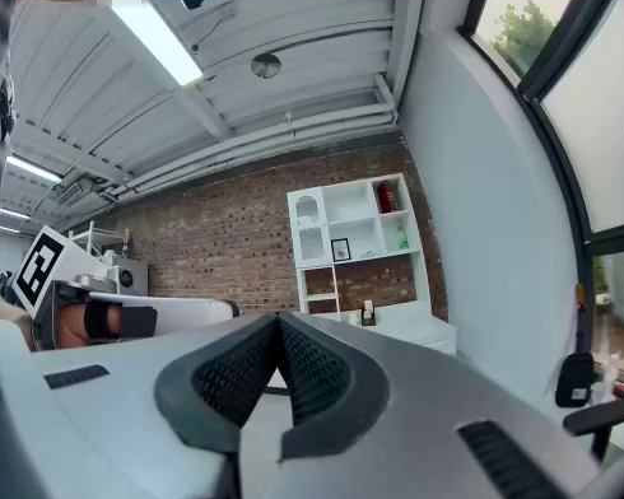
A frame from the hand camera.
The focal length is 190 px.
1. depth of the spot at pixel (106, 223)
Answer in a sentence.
I'd say 7.6 feet.
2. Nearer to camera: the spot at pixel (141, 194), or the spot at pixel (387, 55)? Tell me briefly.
The spot at pixel (387, 55), it seems.
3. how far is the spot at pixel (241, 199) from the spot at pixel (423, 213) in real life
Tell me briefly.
Roughly 6.3 feet in a straight line.
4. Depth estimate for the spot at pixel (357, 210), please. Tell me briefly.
Somewhere near 5.8 feet.
